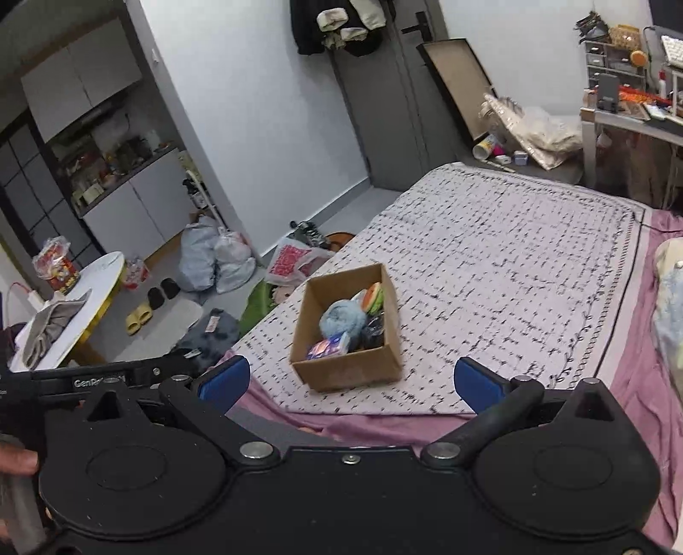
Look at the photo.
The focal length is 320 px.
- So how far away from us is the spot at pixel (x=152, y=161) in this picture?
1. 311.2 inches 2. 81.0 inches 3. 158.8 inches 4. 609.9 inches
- 2
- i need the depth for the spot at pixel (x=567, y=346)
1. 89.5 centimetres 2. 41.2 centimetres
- 2
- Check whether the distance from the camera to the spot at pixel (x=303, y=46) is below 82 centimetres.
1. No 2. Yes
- 1
